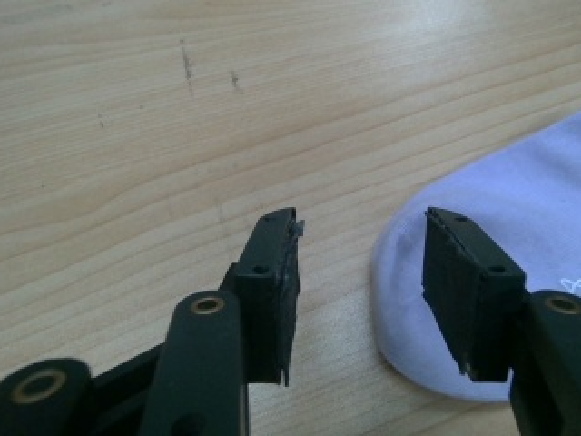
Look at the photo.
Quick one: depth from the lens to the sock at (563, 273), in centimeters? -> Roughly 12.8 centimeters from the viewpoint.
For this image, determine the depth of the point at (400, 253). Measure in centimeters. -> It's about 12.6 centimeters away.
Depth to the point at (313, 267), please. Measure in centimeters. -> Maybe 14.4 centimeters.
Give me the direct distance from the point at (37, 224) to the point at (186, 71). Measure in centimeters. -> Roughly 9.4 centimeters in a straight line.
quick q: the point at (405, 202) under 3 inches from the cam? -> no
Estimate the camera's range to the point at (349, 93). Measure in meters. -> Roughly 0.180 meters from the viewpoint.
